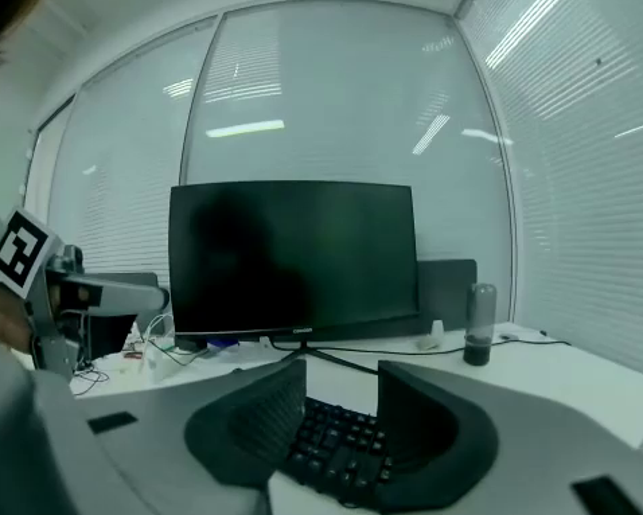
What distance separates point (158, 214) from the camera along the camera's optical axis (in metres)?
0.66

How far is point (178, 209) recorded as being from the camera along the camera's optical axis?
1.371 feet

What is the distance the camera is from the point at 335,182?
18.72 inches

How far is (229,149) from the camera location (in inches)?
25.13

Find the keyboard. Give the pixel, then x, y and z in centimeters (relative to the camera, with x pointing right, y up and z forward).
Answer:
[335,444], at (1.4, -24.5, 21.1)

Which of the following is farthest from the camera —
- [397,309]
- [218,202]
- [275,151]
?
[275,151]

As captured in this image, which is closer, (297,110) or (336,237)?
(336,237)

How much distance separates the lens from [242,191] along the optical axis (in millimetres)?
440

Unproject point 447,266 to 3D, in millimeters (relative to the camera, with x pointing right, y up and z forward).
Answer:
(388, -30, 562)

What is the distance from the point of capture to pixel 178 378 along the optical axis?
1.331 feet

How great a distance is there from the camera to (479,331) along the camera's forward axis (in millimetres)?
380

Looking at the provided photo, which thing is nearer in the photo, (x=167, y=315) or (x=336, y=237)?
(x=336, y=237)

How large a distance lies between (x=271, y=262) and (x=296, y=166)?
1.187 feet

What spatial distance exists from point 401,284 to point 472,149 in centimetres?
60.7

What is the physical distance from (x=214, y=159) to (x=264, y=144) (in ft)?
0.62

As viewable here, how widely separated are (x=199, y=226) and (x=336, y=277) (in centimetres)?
33.4

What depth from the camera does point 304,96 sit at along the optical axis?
0.62 meters

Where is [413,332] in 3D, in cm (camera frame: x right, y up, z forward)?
(28.8, -24.0, 58.3)
